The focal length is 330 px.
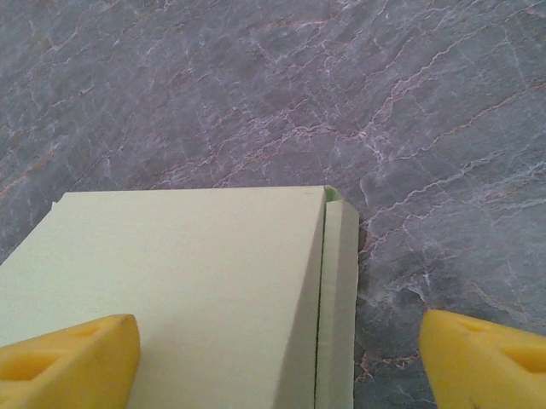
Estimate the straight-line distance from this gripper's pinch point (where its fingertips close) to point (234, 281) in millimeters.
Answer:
21

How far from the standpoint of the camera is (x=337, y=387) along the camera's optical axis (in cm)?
11.0

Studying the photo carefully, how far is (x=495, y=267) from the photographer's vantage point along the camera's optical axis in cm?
13.0

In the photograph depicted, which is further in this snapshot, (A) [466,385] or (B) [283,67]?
(B) [283,67]

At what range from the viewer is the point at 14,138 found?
0.907 feet

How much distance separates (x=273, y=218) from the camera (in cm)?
11.8

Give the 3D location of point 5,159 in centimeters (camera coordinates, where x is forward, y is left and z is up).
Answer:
(27.4, 22.5, 3.5)

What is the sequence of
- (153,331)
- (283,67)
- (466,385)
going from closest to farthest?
(466,385) → (153,331) → (283,67)

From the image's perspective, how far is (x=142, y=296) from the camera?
11.3cm

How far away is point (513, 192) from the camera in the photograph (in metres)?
0.13

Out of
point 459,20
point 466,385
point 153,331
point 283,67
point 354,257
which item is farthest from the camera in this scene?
point 283,67

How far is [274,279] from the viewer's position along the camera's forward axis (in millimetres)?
102

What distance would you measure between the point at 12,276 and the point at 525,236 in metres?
0.21

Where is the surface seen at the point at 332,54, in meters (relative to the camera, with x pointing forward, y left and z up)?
(0.178, -0.030, 0.079)

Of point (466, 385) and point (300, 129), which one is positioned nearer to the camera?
point (466, 385)

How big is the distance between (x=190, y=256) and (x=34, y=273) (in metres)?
0.07

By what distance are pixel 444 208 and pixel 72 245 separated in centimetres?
16.1

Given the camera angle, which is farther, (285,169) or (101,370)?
(285,169)

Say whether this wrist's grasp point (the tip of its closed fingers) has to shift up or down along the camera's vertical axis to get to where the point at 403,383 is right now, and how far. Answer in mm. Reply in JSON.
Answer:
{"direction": "down", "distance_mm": 38}

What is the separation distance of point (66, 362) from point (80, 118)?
0.23 metres

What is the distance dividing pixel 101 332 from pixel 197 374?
0.03 meters

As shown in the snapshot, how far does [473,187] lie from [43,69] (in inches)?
13.13

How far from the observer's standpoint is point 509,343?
0.07 m

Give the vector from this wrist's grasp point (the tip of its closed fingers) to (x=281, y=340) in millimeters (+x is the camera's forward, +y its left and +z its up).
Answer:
(-4, -1, -2)

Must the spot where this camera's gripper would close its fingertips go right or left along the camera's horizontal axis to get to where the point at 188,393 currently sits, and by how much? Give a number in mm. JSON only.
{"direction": "left", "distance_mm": 23}

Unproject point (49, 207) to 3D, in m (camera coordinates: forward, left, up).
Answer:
(0.240, 0.165, -0.004)

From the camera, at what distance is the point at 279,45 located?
0.19 m
